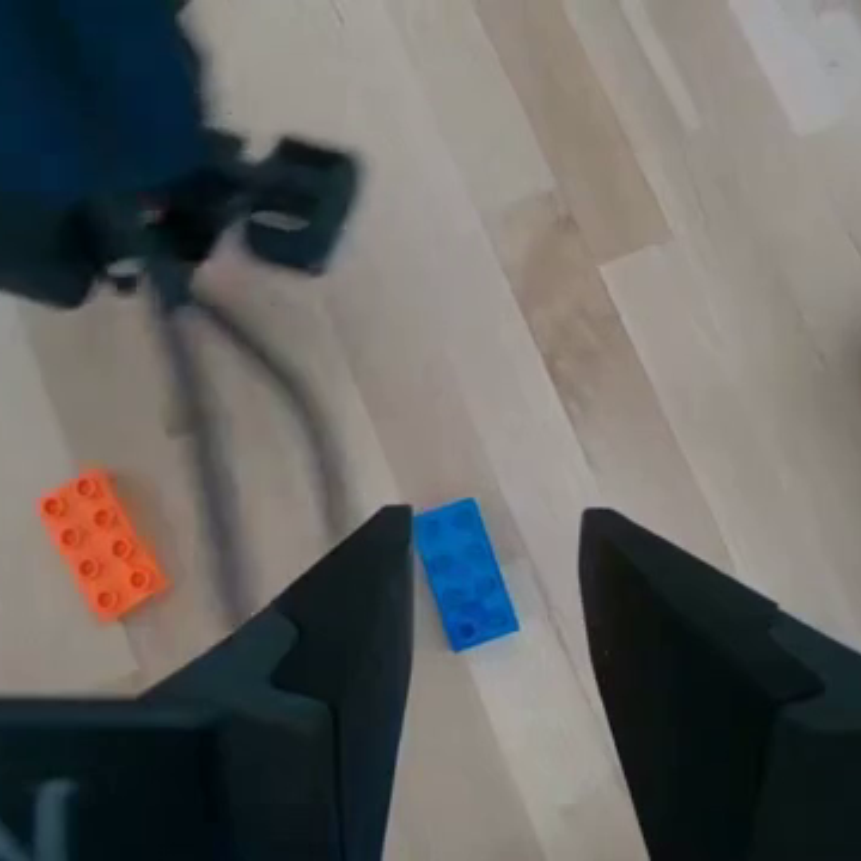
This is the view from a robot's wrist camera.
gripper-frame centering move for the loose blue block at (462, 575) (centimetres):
right 1.1, down 13.0
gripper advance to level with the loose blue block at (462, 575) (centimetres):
21.4
